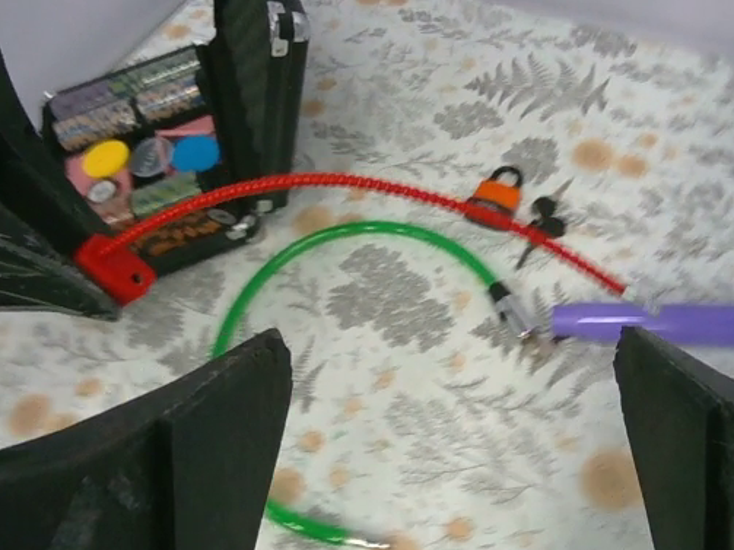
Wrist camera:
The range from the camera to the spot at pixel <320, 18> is 0.81m.
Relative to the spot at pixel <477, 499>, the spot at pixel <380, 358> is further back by 0.08m.
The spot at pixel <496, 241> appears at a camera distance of 0.58m.
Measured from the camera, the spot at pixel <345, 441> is 0.52m away.
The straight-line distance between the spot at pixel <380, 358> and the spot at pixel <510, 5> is 0.47m.
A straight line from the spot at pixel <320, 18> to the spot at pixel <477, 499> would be 0.62m long.
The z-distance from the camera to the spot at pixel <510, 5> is 0.74m.
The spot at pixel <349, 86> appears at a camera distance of 0.73m.
